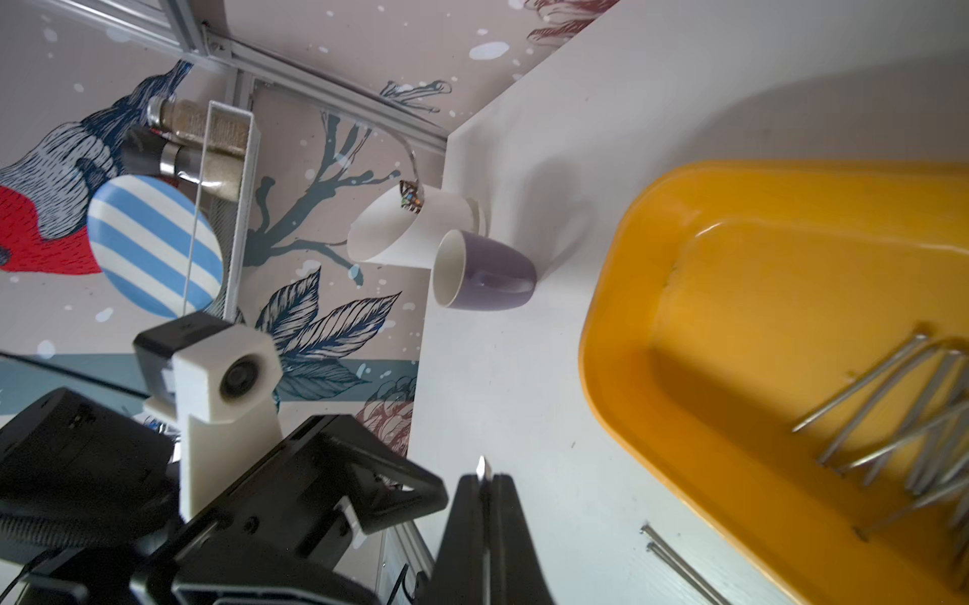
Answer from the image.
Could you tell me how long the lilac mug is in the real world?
It's about 0.119 m long.

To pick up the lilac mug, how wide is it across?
0.072 m, roughly.

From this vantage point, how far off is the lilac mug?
That's 0.337 m.

